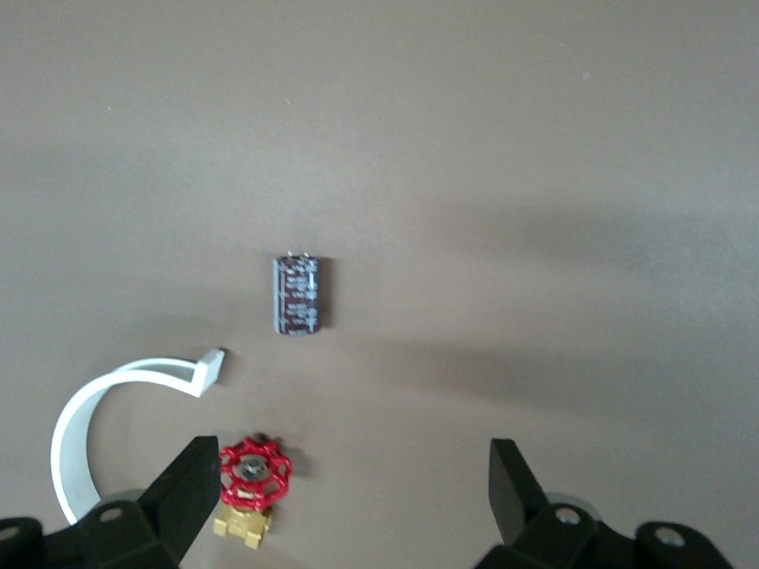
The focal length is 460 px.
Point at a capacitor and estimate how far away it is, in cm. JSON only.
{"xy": [297, 272], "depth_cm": 27.2}
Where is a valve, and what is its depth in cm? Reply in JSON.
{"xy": [256, 471], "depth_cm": 29.4}
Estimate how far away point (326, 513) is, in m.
0.326
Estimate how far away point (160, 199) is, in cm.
30.5
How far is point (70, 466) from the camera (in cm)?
33.2
